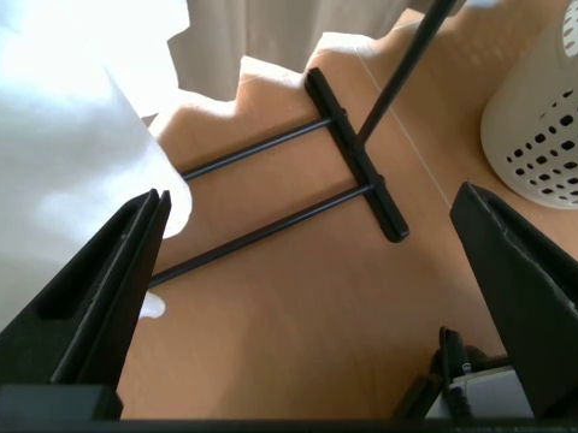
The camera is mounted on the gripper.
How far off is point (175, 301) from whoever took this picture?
0.717 metres

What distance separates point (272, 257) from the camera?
0.755 metres

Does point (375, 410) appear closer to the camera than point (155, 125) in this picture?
Yes

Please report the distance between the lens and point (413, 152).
0.842 metres

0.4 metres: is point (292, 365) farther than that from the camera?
Yes

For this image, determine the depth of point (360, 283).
0.756 metres

